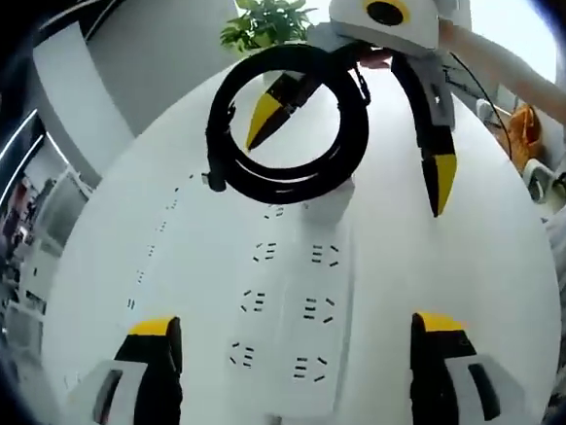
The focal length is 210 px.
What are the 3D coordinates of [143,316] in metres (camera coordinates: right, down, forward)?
(-0.173, 0.123, 0.185)

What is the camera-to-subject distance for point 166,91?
1850 millimetres

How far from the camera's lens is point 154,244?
0.250 metres

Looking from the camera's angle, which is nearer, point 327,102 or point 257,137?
point 257,137

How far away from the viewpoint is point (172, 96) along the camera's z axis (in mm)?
1922

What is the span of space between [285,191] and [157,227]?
9.19 inches

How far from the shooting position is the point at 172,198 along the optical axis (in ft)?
0.986

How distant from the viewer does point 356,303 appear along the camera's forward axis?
15.3cm

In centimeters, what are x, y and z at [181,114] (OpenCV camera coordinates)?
(-36.9, -35.9, 62.0)

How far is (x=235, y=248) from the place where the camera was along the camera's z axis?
0.704 feet

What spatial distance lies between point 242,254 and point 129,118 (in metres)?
3.011

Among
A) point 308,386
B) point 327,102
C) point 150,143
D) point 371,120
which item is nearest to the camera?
point 308,386

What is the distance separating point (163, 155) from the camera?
16.67 inches

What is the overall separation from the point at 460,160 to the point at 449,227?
0.139 m

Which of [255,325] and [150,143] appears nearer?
[255,325]

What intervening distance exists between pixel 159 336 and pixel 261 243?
150 millimetres

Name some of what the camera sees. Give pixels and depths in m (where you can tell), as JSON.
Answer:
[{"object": "coil", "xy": [282, 188], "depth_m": 0.144}, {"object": "white power strip", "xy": [291, 319]}, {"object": "potted plant", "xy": [272, 21]}]

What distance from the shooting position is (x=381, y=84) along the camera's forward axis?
431 mm
